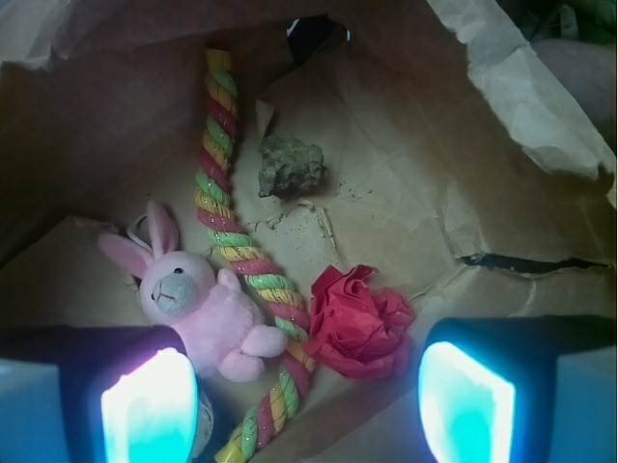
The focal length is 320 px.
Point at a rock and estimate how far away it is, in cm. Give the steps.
Location: (290, 167)
Endpoints: (262, 165), (326, 168)
Apparent span = sqrt((326 - 262)^2 + (168 - 165)^2) = 64 px
True span ≈ 3.5 cm
Depth = focal length * true span / apparent span = 320 * 3.5 / 64 = 17.5 cm
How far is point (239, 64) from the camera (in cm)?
18.3
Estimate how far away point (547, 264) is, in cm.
12.3
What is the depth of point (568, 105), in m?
0.081
